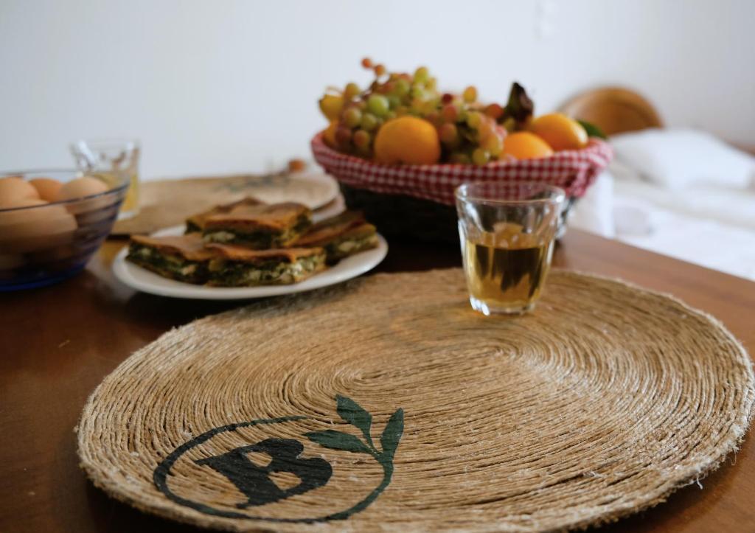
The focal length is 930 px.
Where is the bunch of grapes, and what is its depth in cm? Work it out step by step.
Pixel: (425, 103)
Opposite edges: (319, 103), (520, 124)
Apparent size = √((520 − 319)² + (124 − 103)²) = 202 px
Physical size ≈ 21.0 cm
Depth = focal length × physical size ÷ apparent size = 930 × 21.0 ÷ 202 = 96.7 cm
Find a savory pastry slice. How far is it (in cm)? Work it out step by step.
Pixel: (262, 265)
Opposite edges: (209, 267), (324, 262)
Apparent size = √((324 − 209)² + (267 − 262)²) = 115 px
Physical size ≈ 10.2 cm
Depth = focal length × physical size ÷ apparent size = 930 × 10.2 ÷ 115 = 82.5 cm
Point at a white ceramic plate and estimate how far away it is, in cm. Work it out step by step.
Pixel: (242, 293)
Opposite edges: (122, 280), (382, 259)
Apparent size = √((382 − 122)² + (280 − 259)²) = 261 px
Physical size ≈ 23.2 cm
Depth = focal length × physical size ÷ apparent size = 930 × 23.2 ÷ 261 = 82.7 cm
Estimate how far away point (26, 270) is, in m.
0.86
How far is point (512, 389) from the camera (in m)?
0.67
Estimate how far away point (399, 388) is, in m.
0.68
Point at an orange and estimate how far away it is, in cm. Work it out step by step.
Pixel: (407, 142)
Opposite edges: (375, 142), (439, 142)
Apparent size = 439 − 375 = 64 px
Physical size ≈ 6.4 cm
Depth = focal length × physical size ÷ apparent size = 930 × 6.4 ÷ 64 = 93.0 cm
